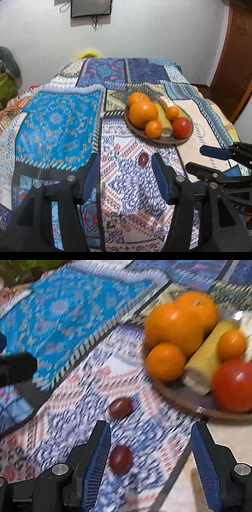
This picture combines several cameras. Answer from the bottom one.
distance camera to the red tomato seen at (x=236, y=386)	6.7 in
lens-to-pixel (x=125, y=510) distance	6.5 in
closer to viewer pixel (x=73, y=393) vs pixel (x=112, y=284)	Pixel (x=73, y=393)
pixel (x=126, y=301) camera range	13.2 in
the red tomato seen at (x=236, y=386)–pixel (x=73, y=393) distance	7.0 in
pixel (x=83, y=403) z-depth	9.6 in
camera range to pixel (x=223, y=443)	7.3 in
